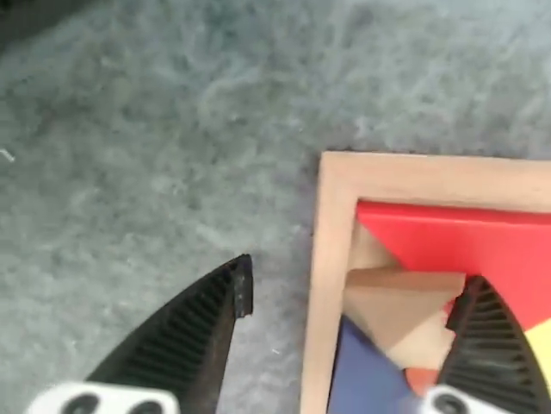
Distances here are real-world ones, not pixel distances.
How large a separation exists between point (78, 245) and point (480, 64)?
0.130 m

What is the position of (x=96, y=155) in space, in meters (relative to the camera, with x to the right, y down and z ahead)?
(-0.054, -0.015, 0.113)

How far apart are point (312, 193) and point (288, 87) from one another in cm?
3.1

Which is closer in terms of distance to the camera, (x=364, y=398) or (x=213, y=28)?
(x=213, y=28)

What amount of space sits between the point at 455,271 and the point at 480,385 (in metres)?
0.040

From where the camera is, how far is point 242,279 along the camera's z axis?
0.113 metres

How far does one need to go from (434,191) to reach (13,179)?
0.123 m

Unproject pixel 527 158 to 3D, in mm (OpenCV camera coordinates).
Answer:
(66, -13, 106)

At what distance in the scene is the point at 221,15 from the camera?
0.093 m

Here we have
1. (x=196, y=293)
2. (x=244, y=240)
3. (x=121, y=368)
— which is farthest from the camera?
(x=244, y=240)

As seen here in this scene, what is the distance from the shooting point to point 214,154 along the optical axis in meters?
0.111

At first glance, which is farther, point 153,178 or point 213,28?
point 153,178

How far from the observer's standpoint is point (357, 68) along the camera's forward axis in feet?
0.319

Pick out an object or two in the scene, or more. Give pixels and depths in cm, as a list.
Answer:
- tan triangle (399, 302): 11.9 cm
- grey carpet (156, 129): 10.8 cm
- wooden tray (332, 260): 11.5 cm

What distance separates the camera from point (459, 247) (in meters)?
0.109

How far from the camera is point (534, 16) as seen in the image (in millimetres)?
90

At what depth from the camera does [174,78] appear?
3.97 inches

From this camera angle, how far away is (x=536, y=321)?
120mm
